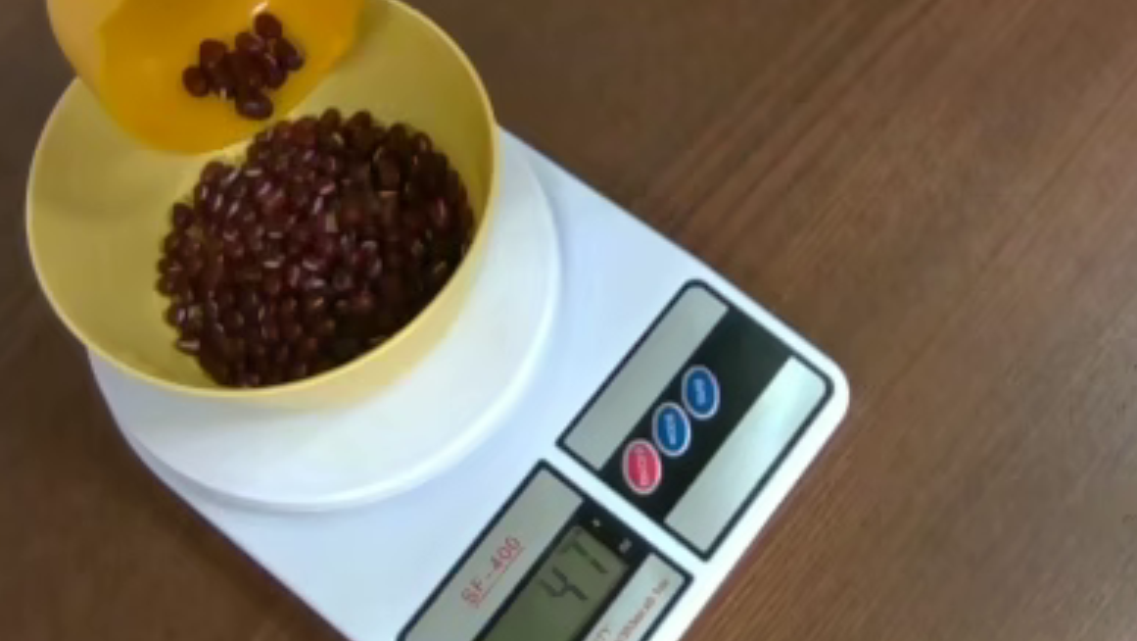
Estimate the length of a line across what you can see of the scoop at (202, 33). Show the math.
True size ≈ 6.8 cm
Edges: (54, 33), (354, 33)
Apparent size = 354 − 54 = 300 px
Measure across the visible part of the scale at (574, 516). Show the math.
True size ≈ 15.1 cm
Edges: (307, 604), (612, 204)
Apparent size = √((612 − 307)² + (604 − 204)²) = 503 px
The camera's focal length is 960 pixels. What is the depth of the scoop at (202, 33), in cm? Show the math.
Distance from the camera = focal length × true size / apparent size = 960 × 6.8 / 300 = 21.8 cm
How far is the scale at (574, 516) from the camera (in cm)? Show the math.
Distance from the camera = focal length × true size / apparent size = 960 × 15.1 / 503 = 28.8 cm
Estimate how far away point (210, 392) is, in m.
0.22
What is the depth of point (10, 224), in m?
0.34
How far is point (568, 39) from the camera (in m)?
0.35
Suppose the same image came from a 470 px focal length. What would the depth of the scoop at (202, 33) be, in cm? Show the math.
Distance from the camera = focal length × true size / apparent size = 470 × 6.8 / 300 = 10.7 cm
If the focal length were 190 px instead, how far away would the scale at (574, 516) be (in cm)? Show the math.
Distance from the camera = focal length × true size / apparent size = 190 × 15.1 / 503 = 5.7 cm
